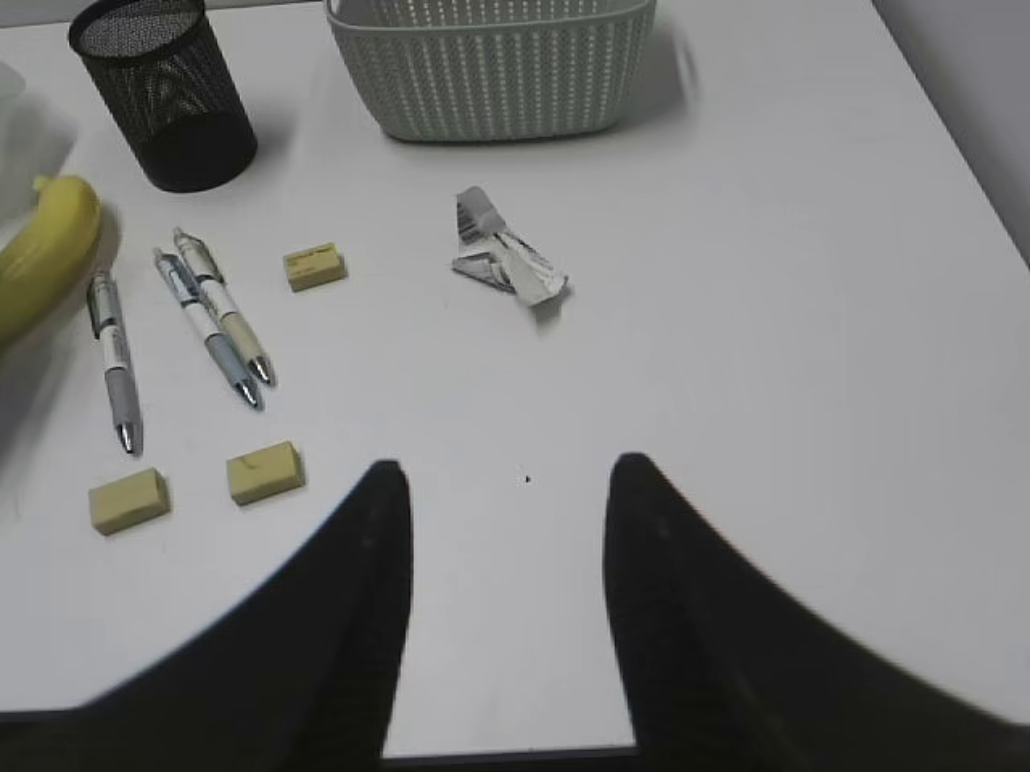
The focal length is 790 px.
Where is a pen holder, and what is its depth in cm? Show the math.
Position in the image: (163, 89)
Edge pixels: (109, 112), (228, 67)
Size in pixels = √((228 − 109)² + (112 − 67)²) = 127 px
True size ≈ 7.4 cm
Distance = focal length × true size ÷ size in pixels = 790 × 7.4 ÷ 127 = 46.0 cm
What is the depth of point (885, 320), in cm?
40.8
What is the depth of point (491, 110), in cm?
49.3
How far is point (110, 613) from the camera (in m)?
0.347
